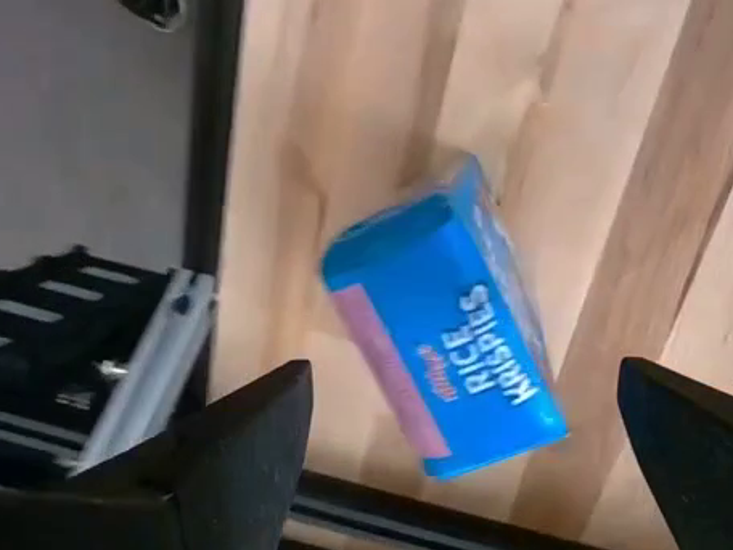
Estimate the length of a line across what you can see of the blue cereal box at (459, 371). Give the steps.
Real size: about 7.4 cm
Edge pixels: (395, 206), (495, 462)
Size in pixels = sqrt((495 - 395)^2 + (462 - 206)^2) = 275 px
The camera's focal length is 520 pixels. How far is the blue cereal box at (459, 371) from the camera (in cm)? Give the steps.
Depth = focal length * real size / size in pixels = 520 * 7.4 / 275 = 14.0 cm
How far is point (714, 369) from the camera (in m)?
0.256
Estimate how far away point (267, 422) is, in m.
0.082
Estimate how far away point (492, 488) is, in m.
0.296
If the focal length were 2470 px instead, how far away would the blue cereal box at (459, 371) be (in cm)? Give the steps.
Depth = focal length * real size / size in pixels = 2470 * 7.4 / 275 = 66.5 cm
